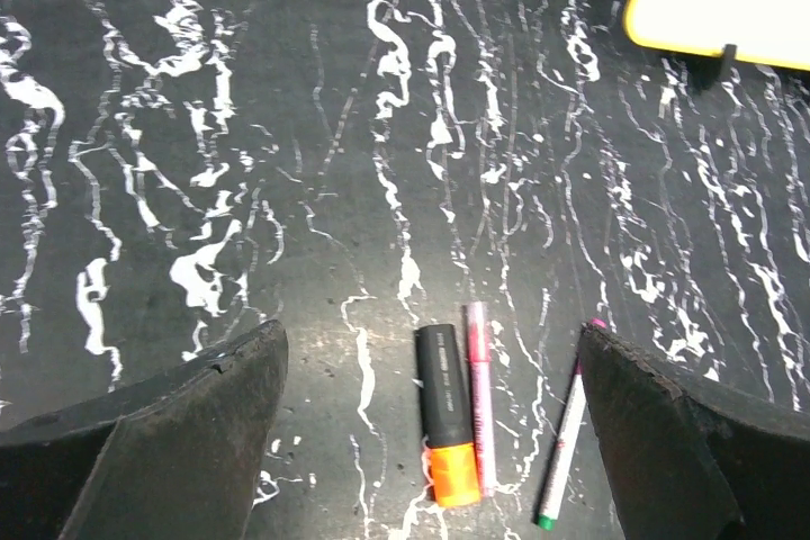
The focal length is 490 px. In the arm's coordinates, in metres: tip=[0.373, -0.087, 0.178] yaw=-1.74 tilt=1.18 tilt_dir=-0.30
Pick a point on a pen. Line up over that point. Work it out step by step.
Pen: pixel (556, 480)
Going straight down, the gripper lands at: (354, 373)
Error right in the image: about 0.133 m
Error up in the image: about -0.066 m
Image right, in the arm's axes = (cos(yaw), sin(yaw)) = (cos(-1.74), sin(-1.74)) = (-0.168, -0.986)
Image up, in the arm's axes = (-sin(yaw), cos(yaw)) = (0.986, -0.168)
Move = error right * image right + error up * image up = 0.133 * (-0.168, -0.986) + (-0.066) * (0.986, -0.168) = (-0.087, -0.120) m
Target = tip + move = (0.373, -0.087) + (-0.087, -0.120) = (0.286, -0.207) m
Distance to move = sqrt((-0.087)^2 + (-0.120)^2) = 0.148 m
Lined up already (within 0.02 m)? 0.148 >= 0.02, so no
